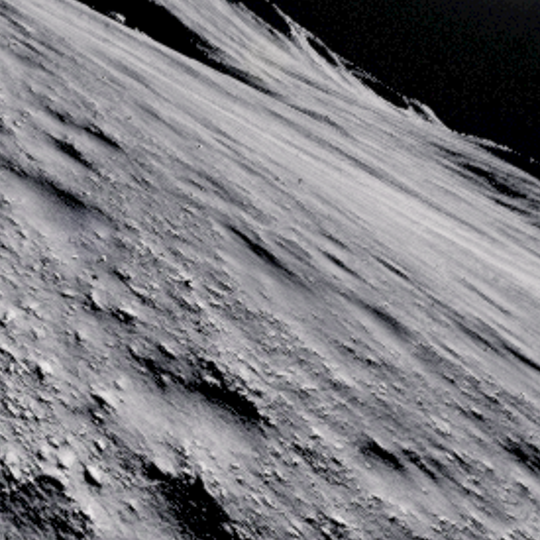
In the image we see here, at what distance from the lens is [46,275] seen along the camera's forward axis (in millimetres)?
4133

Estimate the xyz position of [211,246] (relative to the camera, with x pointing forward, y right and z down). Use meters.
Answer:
(6.42, -0.61, -0.26)

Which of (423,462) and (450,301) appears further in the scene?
(450,301)

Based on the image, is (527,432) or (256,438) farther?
(527,432)

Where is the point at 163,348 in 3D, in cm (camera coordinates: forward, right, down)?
(433, -72, 50)

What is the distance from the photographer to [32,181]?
16.8 feet

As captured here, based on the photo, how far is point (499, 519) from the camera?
17.5 feet

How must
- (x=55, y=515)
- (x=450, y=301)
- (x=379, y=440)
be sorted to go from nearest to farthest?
(x=55, y=515), (x=379, y=440), (x=450, y=301)

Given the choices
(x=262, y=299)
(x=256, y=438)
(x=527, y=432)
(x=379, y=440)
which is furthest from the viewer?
(x=527, y=432)

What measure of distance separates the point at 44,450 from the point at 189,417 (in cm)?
107

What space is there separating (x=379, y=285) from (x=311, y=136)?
47457 millimetres

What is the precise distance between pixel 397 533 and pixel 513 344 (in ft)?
23.5

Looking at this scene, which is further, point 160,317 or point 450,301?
point 450,301

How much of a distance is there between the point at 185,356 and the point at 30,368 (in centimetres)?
127

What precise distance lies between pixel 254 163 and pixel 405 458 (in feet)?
24.3

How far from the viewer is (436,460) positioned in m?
5.51

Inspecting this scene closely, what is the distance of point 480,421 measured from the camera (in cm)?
688

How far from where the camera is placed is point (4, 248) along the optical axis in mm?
4080

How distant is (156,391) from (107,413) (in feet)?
1.53

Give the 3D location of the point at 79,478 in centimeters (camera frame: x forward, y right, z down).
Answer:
(301, -88, 91)

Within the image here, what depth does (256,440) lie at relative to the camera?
4150mm

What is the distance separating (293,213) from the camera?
9.85 meters

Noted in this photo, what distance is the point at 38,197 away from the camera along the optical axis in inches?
196
